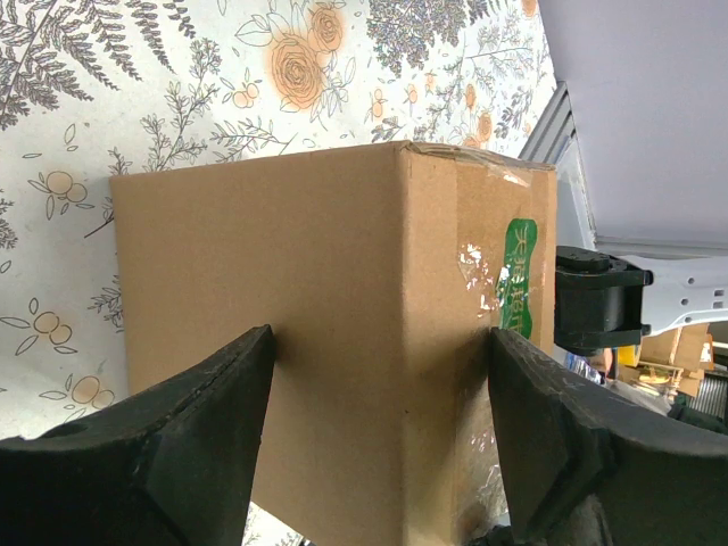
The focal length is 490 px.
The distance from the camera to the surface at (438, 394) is 12.5 centimetres.
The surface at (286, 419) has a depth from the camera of 15.1 centimetres.
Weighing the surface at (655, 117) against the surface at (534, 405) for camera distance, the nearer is the surface at (534, 405).
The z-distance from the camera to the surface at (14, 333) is 21.2 centimetres.
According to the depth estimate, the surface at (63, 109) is 21.7 centimetres from the camera.
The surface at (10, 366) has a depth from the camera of 21.1 centimetres.
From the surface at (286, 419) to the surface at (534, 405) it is 8.0 centimetres.
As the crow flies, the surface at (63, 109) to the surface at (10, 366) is 11.1 centimetres.
